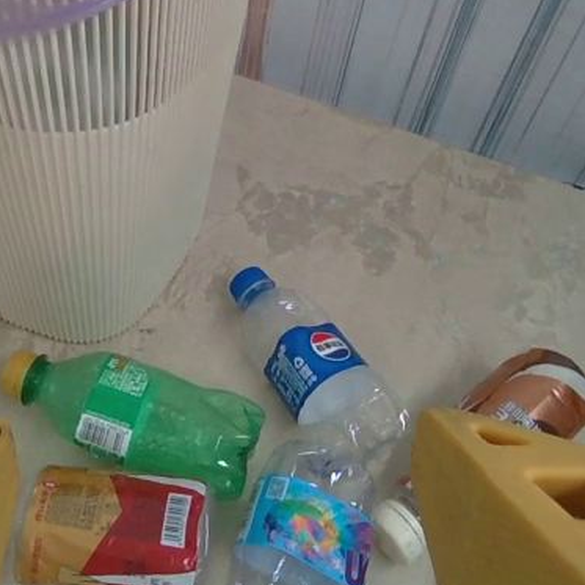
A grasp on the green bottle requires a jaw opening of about 5.4 cm.
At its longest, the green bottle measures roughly 15.8 cm.
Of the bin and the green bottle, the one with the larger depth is the green bottle.
